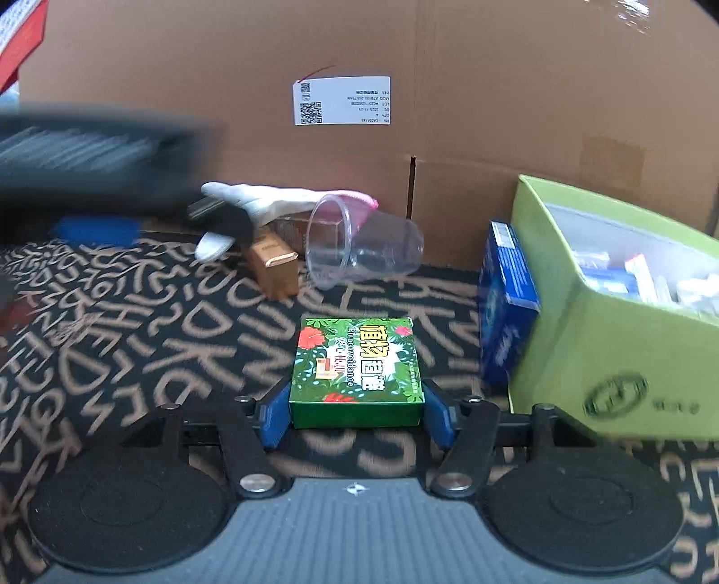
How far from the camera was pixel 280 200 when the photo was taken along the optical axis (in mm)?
236

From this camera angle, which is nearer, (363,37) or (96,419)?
(96,419)

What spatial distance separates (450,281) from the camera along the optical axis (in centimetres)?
26.3

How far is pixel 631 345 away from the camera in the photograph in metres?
0.100

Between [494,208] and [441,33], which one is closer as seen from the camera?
[441,33]

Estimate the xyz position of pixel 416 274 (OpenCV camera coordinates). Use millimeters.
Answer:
(46, -25, 268)

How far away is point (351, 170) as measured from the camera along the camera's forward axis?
0.853 ft

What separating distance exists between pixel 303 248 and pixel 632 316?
24.2cm

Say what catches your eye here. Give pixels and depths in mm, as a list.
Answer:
- green box (357,371): 132 mm

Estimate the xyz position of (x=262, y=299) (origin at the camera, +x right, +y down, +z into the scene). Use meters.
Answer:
(-0.069, -0.004, 0.232)

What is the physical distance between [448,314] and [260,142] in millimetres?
212

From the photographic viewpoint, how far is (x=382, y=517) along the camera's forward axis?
0.048m

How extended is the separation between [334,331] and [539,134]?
217 millimetres

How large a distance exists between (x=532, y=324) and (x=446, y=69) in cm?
19.1

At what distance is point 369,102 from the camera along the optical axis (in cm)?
22.3

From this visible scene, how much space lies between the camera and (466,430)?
0.078 m

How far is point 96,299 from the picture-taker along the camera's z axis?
0.720 ft

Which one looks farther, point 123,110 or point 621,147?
point 123,110
